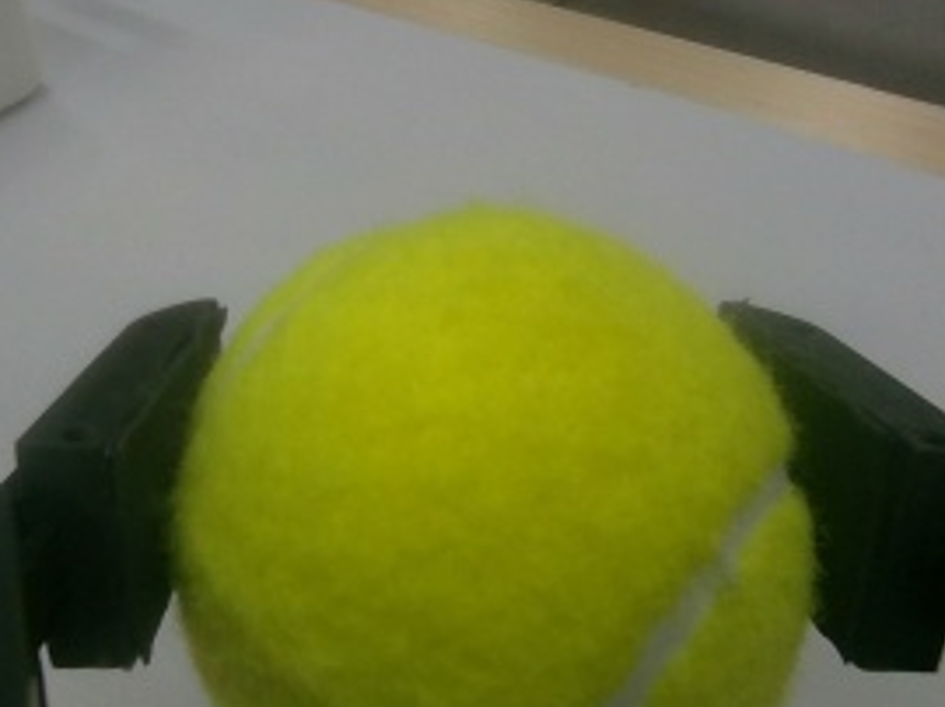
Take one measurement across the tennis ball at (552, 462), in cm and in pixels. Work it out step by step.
Actual span ≈ 5.9 cm
Edges: (187, 462), (785, 462)
Apparent span = 785 − 187 = 598 px
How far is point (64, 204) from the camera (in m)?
0.279
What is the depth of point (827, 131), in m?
0.333
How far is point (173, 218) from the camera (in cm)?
27.3
